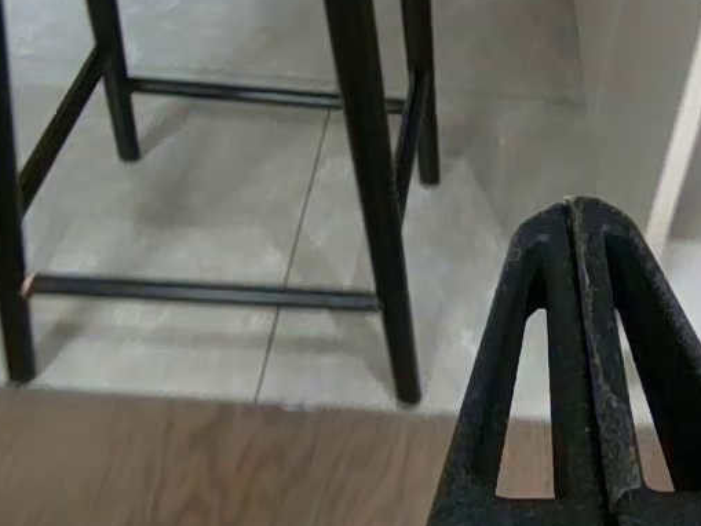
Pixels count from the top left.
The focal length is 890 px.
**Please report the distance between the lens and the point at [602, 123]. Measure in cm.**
103.8 centimeters

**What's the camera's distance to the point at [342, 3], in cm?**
67.8 centimeters

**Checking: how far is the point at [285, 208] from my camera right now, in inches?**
46.1 inches

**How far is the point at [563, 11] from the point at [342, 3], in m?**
0.972 meters

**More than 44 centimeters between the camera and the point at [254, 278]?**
yes

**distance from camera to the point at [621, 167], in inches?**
35.1 inches

